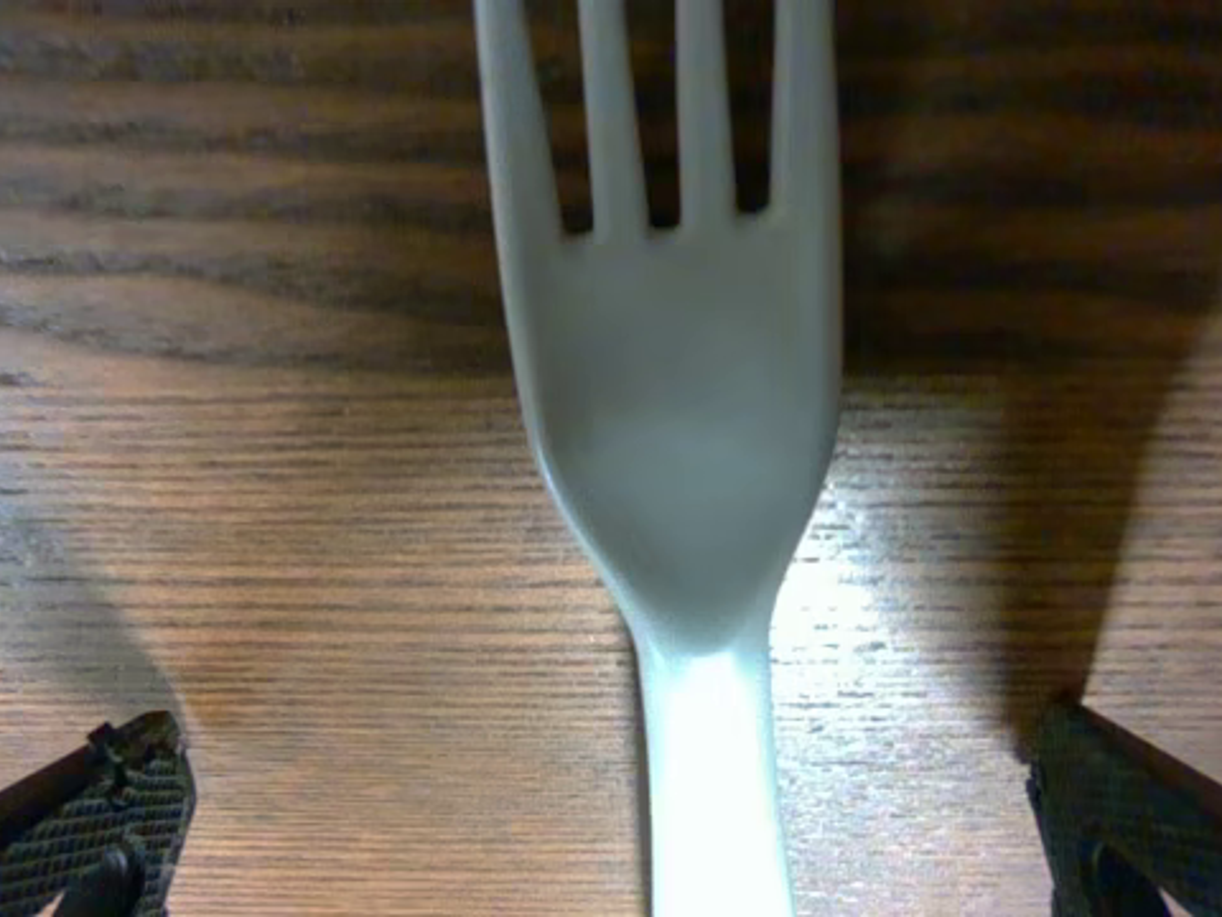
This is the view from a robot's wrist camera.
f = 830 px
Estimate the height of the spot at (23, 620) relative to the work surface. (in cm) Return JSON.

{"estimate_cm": 0.0}

